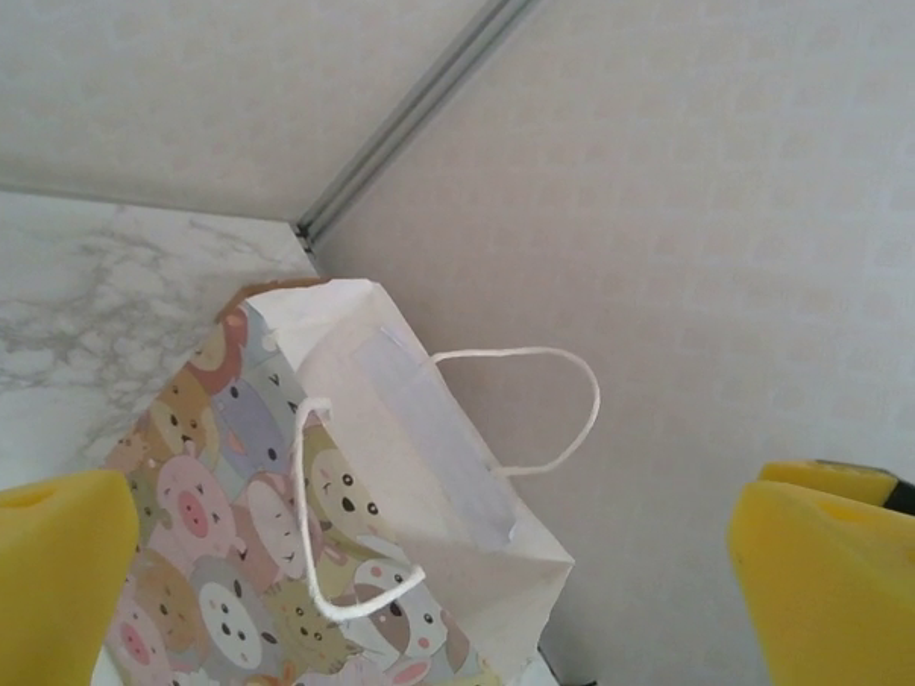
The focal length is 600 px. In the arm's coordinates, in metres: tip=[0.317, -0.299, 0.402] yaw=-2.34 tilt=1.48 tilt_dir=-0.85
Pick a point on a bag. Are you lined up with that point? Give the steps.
Bag: pixel (325, 522)
Going straight down, the gripper lands: below the picture
Error right in the picture ≈ 0.066 m
Error up in the picture ≈ 0.106 m
Picture right, in the arm's axes = (cos(yaw), sin(yaw)) = (cos(-2.34), sin(-2.34)) = (-0.696, -0.718)
Picture up, in the arm's axes = (-sin(yaw), cos(yaw)) = (0.718, -0.696)
Move = error right · picture right + error up · picture up = 0.066 · (-0.696, -0.718) + 0.106 · (0.718, -0.696) = (0.030, -0.121) m
Goal = tip + move = (0.317, -0.299) + (0.030, -0.121) = (0.347, -0.420) m
Length of the move = √(0.030² + (-0.121)²) = 0.125 m
Lined up (within 0.02 m)? 0.125 ≥ 0.02, so no
